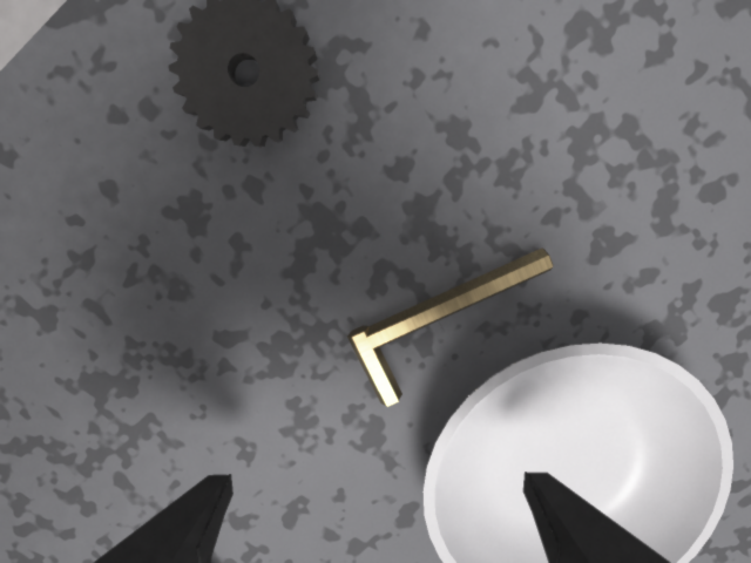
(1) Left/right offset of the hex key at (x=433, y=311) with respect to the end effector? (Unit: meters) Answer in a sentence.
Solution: Laterally, the hex key at (x=433, y=311) lies away from the gripper tips by 0.015 meters right.
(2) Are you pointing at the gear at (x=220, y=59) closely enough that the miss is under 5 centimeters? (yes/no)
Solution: no
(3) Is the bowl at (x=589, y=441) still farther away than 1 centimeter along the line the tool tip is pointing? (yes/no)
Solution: yes
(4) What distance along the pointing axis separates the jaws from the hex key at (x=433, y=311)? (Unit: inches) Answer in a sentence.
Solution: In the gripper's forward direction, the gap from the tips to the hex key at (x=433, y=311) measures 0.8 inches.
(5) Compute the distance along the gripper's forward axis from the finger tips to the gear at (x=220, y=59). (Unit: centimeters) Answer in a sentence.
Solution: To be level with the gear at (x=220, y=59), the gripper must still advance 1.9 centimeters.
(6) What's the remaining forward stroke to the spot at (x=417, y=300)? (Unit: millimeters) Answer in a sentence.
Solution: Moving straight along its axis, the tool tip reaches the level of the spot at (x=417, y=300) after 26 millimeters.
